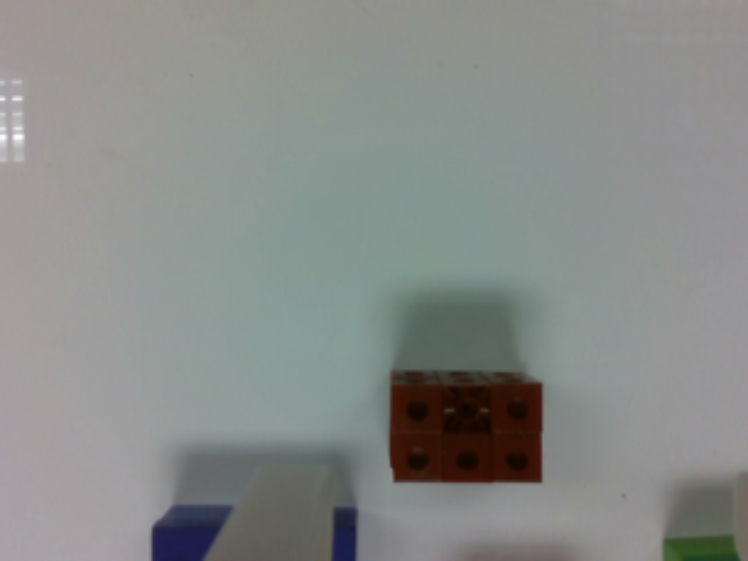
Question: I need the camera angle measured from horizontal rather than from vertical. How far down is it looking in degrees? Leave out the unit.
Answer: 88

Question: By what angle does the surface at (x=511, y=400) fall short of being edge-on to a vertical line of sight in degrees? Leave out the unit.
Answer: 84

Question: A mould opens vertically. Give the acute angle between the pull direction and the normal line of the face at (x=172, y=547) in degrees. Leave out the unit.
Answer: 2

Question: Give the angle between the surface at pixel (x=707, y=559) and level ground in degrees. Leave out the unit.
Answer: 88

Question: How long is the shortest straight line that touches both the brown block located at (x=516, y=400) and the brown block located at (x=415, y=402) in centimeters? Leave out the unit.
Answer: 1.8

